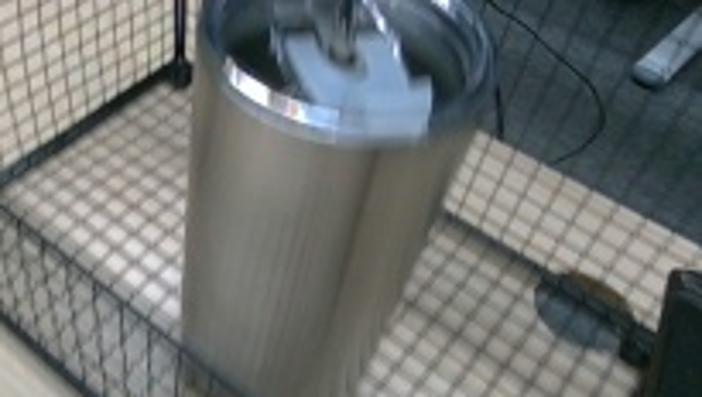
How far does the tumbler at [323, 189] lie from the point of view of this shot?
8.1 inches.
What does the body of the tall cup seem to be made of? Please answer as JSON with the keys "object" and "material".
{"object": "tall cup body", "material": "metal"}
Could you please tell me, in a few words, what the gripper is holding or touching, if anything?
Nothing that can be clearly seen.
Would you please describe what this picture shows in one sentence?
A metallic tumbler with a clear lid stands in a black wire mesh basket on a light wood-look surface, with a dark floor and a cable in the background.
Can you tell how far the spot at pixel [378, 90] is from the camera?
8.3 inches.
